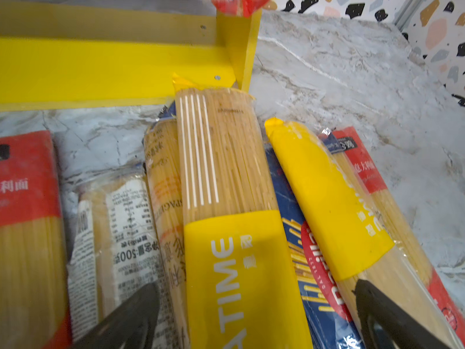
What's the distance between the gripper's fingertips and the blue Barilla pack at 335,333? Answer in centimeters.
10.7 centimeters
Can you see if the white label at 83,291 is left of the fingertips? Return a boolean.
true
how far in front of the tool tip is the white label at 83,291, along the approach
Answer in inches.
1.7 inches
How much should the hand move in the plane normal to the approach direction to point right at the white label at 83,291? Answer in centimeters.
left: 13.9 centimeters and down: 5.4 centimeters
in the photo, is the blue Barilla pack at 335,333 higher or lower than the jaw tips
lower
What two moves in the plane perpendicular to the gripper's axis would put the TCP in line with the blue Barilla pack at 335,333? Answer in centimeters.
right: 6.3 centimeters and down: 8.3 centimeters
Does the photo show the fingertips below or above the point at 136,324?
above
